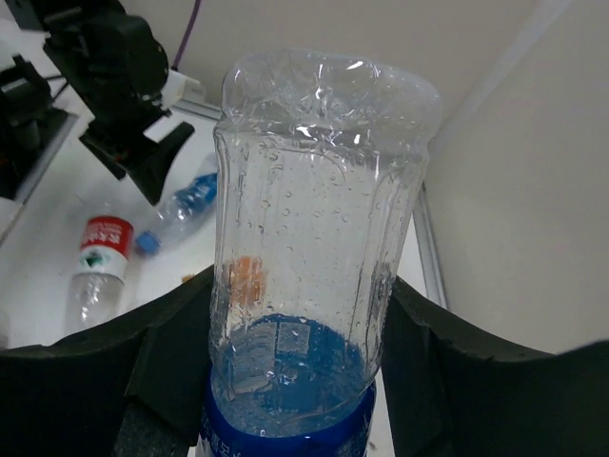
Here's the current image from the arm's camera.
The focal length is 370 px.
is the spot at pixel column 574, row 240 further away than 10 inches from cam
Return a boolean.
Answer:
true
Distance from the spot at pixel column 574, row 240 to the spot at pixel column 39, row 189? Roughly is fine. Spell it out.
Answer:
thirty-one inches
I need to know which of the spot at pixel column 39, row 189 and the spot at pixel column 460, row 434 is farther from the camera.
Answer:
the spot at pixel column 39, row 189
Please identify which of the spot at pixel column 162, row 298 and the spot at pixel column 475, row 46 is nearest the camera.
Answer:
the spot at pixel column 162, row 298
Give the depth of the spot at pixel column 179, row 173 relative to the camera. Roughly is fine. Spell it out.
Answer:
twenty-seven inches
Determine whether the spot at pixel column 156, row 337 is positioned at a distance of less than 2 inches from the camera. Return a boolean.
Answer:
false
